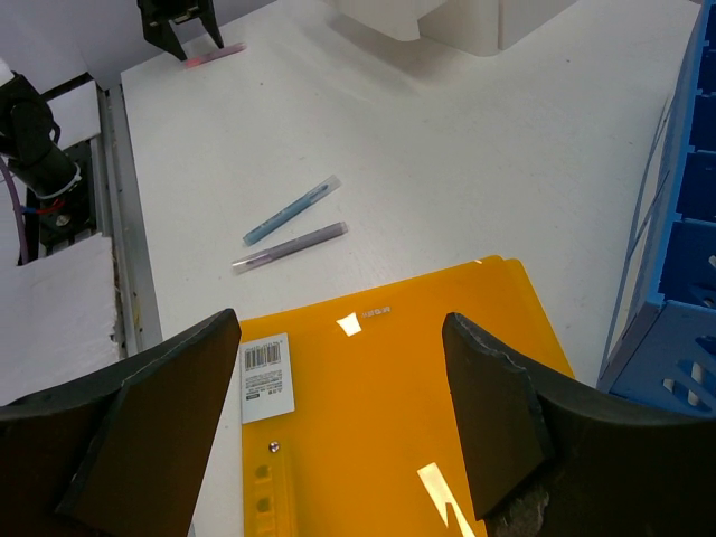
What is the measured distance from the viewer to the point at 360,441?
1.026 feet

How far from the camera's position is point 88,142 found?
2.177 feet

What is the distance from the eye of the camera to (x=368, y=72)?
1.939 feet

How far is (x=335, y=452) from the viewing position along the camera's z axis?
0.311 meters

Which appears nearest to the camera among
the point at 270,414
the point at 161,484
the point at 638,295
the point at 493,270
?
the point at 161,484

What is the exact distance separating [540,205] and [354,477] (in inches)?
11.18

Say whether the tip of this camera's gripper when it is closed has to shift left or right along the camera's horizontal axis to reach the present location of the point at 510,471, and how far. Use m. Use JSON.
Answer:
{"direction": "right", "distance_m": 0.037}

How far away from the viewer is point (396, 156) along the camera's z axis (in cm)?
48.4

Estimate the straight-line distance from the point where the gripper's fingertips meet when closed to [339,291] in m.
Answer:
0.249

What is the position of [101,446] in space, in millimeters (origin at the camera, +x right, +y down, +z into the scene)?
(-43, 29, 72)

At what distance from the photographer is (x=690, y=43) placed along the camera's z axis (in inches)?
12.51

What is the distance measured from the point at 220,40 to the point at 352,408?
642mm

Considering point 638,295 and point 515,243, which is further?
point 515,243

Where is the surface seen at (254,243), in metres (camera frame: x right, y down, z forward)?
(-0.109, -0.033, 0.459)

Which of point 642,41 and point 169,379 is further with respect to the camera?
point 642,41

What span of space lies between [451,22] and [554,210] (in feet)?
1.042

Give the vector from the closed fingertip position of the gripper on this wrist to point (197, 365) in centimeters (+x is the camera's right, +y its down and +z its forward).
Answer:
(-3.6, 0.7, -3.5)

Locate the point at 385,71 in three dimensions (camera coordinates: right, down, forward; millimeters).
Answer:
(36, -273, 583)

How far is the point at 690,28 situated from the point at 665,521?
632 millimetres

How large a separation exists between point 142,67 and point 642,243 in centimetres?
83.1

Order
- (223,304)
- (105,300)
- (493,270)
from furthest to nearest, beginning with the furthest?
(105,300), (223,304), (493,270)

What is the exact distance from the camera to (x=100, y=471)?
72 mm

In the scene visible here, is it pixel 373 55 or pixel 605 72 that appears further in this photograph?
pixel 373 55

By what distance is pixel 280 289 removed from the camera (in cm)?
41.6

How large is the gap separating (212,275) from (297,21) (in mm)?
511

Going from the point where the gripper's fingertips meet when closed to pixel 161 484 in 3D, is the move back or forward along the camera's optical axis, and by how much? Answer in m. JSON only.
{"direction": "back", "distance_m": 0.055}

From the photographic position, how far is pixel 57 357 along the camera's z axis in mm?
430
